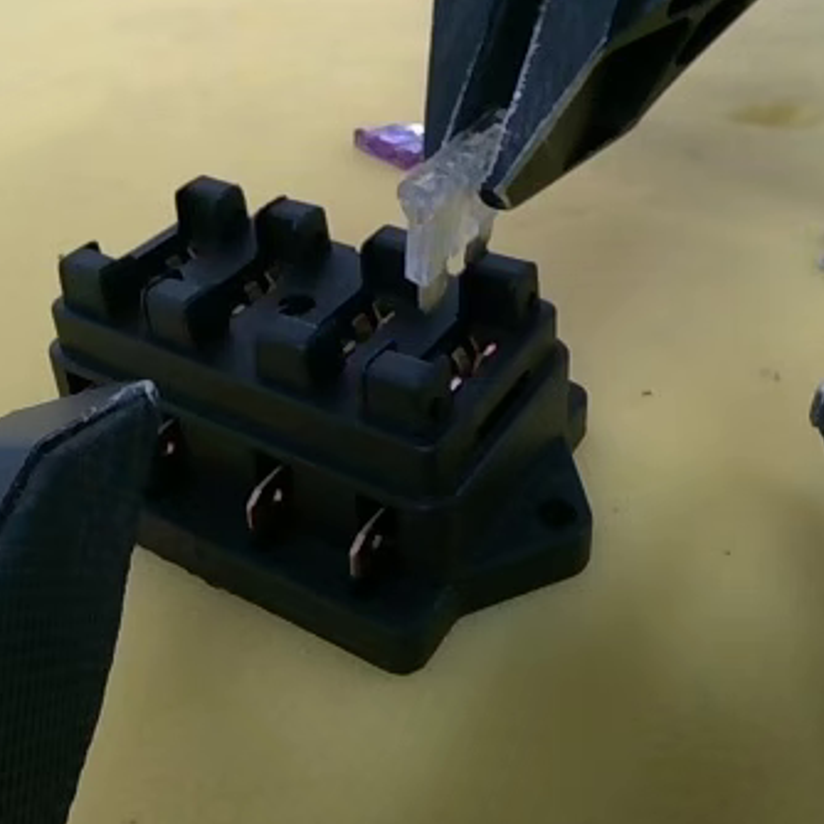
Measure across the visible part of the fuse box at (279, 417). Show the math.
Physical span: about 7.5 cm
Edges: (52, 356), (585, 500)
Apparent span = sqrt((585 - 52)^2 + (500 - 356)^2) = 552 px
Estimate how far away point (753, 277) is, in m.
0.19
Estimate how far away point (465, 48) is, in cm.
10.7
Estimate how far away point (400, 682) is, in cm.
11.9
